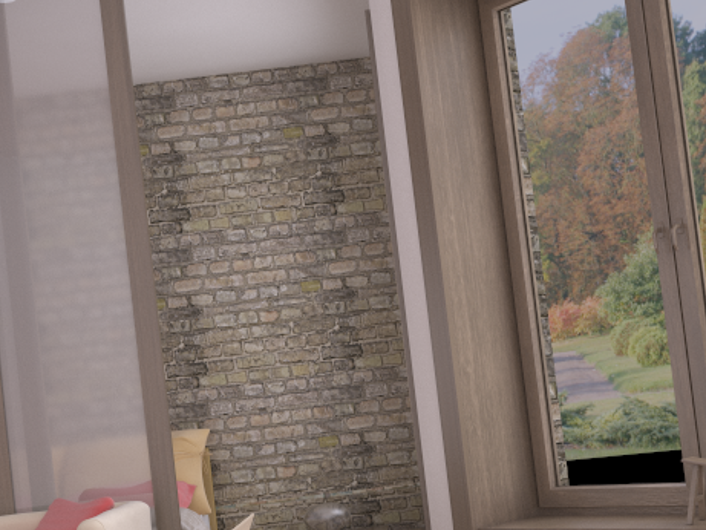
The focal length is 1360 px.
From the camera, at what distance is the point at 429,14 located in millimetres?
5771

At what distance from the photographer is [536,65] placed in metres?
5.69

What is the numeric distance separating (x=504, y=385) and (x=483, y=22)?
61.8 inches

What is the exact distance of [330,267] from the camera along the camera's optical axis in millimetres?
8741

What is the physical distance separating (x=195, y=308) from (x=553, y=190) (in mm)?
3668

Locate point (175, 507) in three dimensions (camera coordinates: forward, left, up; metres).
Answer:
(5.82, 0.76, -1.04)

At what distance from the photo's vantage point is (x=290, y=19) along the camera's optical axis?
7795mm

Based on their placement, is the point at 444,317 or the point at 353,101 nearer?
the point at 444,317

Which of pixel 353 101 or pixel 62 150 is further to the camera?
pixel 353 101

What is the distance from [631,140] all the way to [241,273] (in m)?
3.94

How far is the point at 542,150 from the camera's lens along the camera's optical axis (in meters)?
5.67

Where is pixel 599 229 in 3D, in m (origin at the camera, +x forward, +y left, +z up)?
(5.44, -0.99, 0.14)

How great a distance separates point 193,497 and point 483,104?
3543 millimetres

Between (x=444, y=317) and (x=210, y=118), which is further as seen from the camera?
(x=210, y=118)

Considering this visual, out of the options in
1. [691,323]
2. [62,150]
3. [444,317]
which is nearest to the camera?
[691,323]

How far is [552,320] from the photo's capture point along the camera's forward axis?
223 inches

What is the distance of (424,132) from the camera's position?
5661 mm

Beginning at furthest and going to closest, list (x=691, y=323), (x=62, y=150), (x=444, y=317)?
(x=62, y=150), (x=444, y=317), (x=691, y=323)

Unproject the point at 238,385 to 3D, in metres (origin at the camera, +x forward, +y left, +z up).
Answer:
(8.69, 0.73, -0.77)

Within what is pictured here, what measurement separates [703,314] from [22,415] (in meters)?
2.91

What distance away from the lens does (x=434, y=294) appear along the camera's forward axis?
5.64 meters

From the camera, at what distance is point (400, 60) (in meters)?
5.77

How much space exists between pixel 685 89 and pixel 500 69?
99cm
